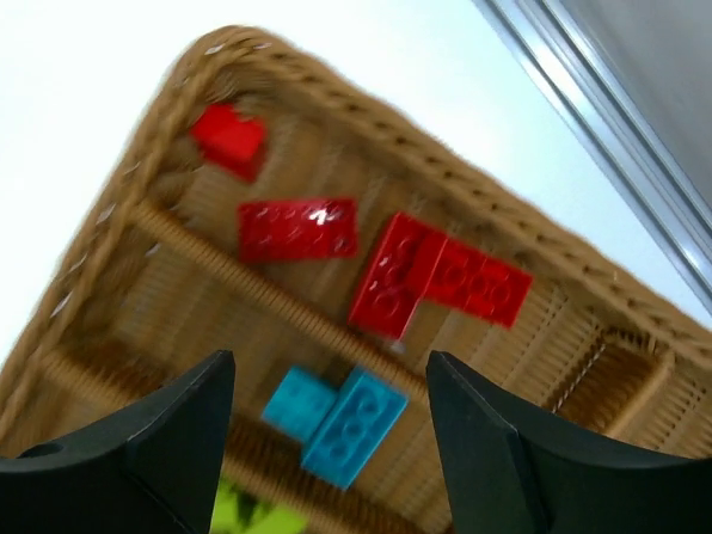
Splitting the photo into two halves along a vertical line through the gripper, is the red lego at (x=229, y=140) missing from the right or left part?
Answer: right
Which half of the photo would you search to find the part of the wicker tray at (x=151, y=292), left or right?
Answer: left
